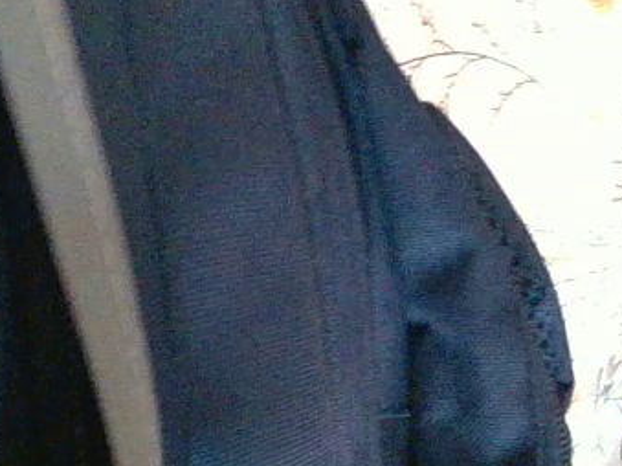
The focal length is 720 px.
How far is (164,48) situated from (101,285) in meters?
0.037

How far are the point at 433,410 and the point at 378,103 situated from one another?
0.216 feet

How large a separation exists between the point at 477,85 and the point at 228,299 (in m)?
0.212

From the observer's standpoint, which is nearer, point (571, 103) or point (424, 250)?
point (424, 250)

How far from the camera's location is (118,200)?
0.247ft

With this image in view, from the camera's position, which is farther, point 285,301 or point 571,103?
point 571,103

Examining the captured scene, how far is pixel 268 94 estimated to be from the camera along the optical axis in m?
0.108

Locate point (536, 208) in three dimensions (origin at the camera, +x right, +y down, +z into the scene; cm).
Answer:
(9.3, -1.0, 30.5)

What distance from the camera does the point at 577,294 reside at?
12.73 inches

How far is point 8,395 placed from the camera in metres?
0.085

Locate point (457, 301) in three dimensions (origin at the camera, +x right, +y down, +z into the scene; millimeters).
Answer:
(30, 15, 151)

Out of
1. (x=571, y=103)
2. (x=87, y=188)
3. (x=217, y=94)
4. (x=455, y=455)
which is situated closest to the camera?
(x=87, y=188)

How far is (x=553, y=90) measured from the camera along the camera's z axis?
323 millimetres

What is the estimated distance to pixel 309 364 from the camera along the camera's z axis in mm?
103

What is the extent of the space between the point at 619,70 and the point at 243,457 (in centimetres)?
33.9

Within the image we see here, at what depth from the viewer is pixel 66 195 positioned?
7.3 centimetres

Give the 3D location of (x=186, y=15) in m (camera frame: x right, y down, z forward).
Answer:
(-0.017, -0.030, 0.099)

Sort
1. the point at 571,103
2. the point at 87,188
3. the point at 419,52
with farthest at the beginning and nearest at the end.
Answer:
the point at 571,103
the point at 419,52
the point at 87,188

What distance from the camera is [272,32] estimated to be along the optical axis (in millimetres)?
112

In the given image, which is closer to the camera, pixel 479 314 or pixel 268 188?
pixel 268 188

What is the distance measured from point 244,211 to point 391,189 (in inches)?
2.30

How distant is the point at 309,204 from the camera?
11.0 centimetres
